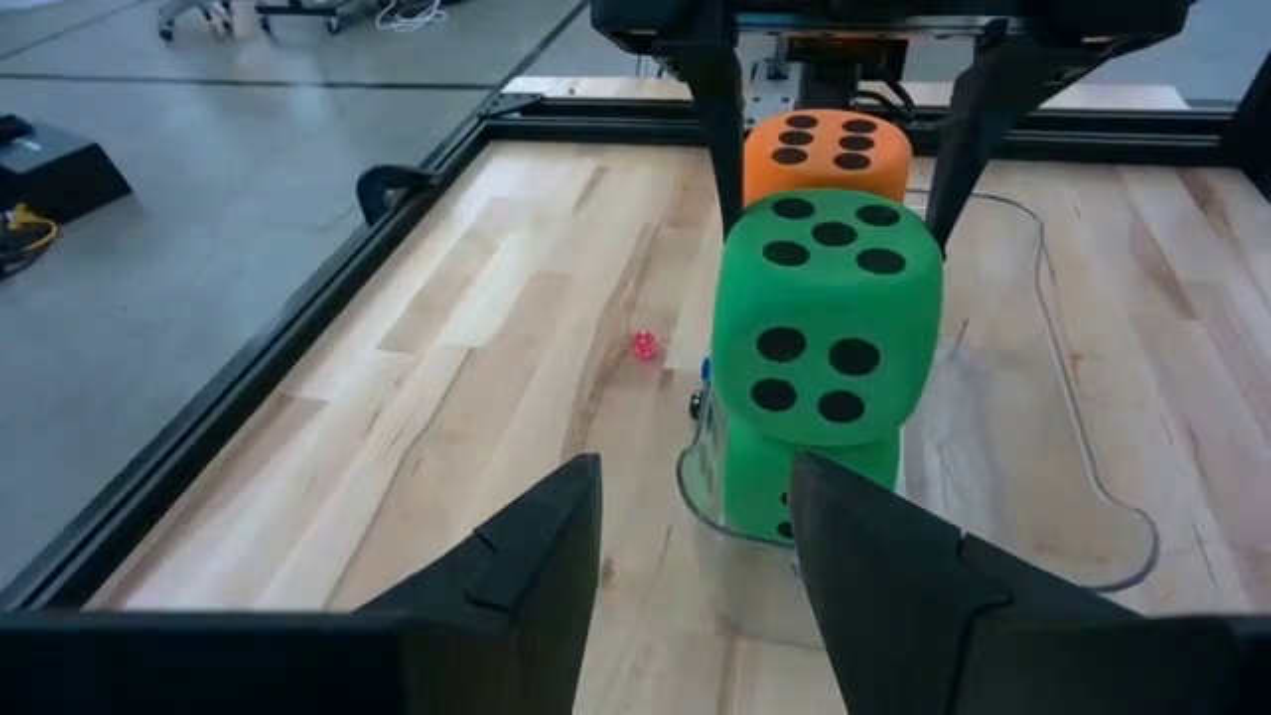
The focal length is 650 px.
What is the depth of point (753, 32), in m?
0.238
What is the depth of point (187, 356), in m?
1.996
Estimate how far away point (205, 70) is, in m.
3.936
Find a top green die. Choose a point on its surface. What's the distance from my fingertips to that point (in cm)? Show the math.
Where the fingertips would meet: pixel (700, 475), depth ≈ 11.0 cm
Top green die: pixel (831, 271), depth ≈ 22.3 cm
Ahead = object depth − fingertip depth = 22.3 − 11.0 = 11.3 cm
Right of the fingertips ≈ 5.6 cm
Down from the fingertips ≈ -5.1 cm
Total distance = √(ahead² + right² + down²) = √(11.3² + 5.6² + (-5.1)²) = 13.6 cm
